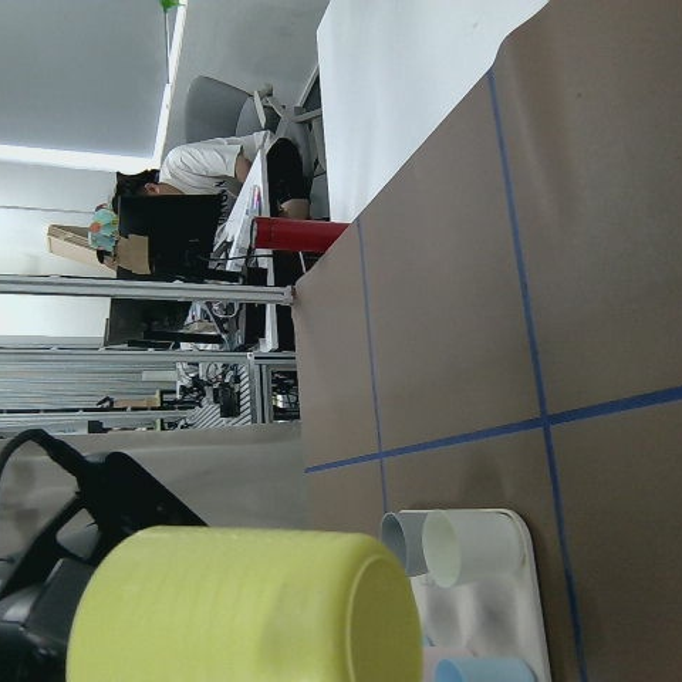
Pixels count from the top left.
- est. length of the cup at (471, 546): 10 centimeters
